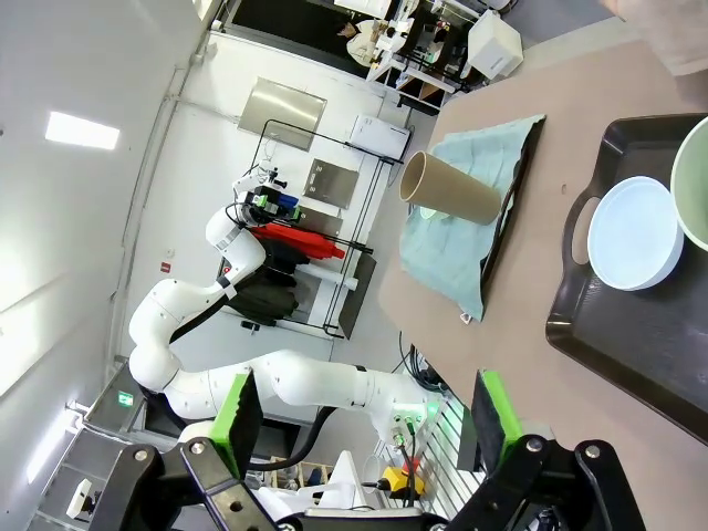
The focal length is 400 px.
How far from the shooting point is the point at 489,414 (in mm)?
114

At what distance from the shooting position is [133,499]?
0.073 meters

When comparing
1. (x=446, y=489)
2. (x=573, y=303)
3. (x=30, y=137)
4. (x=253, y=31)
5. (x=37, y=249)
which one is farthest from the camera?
(x=253, y=31)

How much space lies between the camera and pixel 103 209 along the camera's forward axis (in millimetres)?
2772

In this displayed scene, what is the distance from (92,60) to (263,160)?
2.223 m

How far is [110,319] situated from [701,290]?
4.512 metres

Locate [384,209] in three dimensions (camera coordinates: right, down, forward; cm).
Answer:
(26.4, -67.6, 409.6)

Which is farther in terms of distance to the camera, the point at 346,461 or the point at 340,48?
the point at 340,48

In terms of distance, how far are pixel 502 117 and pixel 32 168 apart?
2192 millimetres

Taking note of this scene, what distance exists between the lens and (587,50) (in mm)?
1635

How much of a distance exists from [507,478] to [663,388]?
0.323 m

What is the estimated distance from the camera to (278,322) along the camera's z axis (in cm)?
407.5

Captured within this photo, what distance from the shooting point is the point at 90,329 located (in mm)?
3116

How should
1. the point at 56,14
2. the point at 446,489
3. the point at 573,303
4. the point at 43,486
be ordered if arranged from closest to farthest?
the point at 573,303 < the point at 446,489 < the point at 56,14 < the point at 43,486

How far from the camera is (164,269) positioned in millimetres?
3884

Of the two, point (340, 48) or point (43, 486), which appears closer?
point (43, 486)

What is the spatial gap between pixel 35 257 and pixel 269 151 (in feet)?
8.246

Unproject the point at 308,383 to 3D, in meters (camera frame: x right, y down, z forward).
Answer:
(-0.111, 0.236, 0.848)

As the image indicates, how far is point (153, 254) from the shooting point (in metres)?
3.821

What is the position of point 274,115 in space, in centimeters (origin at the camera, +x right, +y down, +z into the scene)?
(-84.3, -160.3, 375.7)

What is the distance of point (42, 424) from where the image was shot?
2.283m

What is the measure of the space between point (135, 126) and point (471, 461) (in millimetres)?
3394

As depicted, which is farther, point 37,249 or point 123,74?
point 123,74
